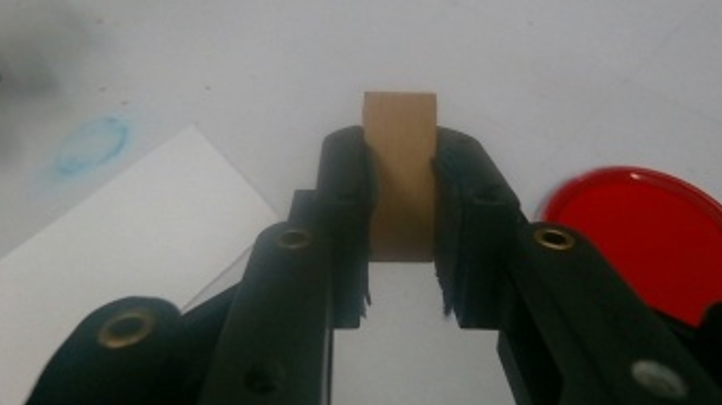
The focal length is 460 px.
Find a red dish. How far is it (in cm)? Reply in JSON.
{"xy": [665, 233], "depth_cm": 18.4}
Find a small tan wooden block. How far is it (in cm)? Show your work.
Pixel: (399, 114)
Opposite edges: (399, 94), (399, 261)
Apparent span = 261 - 94 = 167 px
Physical span ~ 3.6 cm
Depth = focal length * physical span / apparent span = 460 * 3.6 / 167 = 9.9 cm
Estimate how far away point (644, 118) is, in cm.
23.0
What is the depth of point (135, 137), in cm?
29.4
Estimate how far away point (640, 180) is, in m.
0.196
